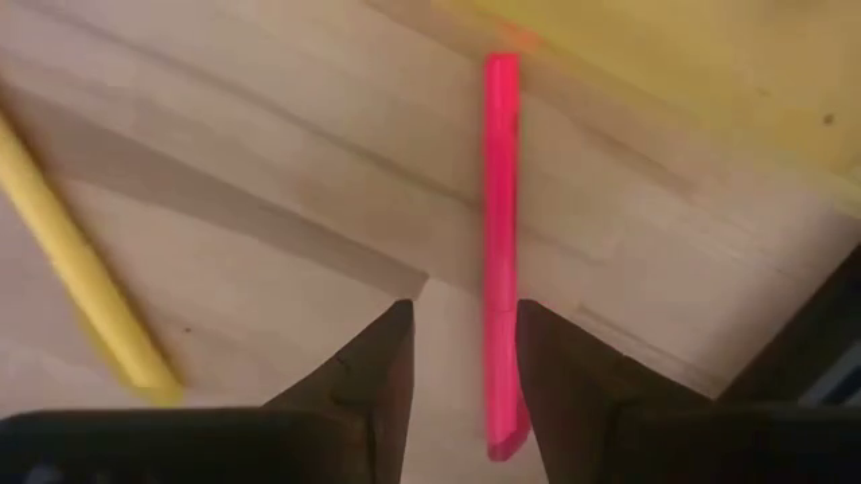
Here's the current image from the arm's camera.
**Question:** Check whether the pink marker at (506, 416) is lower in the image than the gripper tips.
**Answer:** yes

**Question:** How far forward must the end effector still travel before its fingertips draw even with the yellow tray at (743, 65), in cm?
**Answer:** roughly 3.4 centimetres

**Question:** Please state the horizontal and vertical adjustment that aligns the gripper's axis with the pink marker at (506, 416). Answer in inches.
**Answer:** right: 0.7 inches / down: 2.2 inches

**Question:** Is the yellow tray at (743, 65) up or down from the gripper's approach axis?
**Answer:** up

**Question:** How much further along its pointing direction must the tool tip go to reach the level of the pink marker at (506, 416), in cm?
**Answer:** roughly 2.8 centimetres

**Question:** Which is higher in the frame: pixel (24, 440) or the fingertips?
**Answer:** the fingertips

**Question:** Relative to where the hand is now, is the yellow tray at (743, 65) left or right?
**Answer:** right

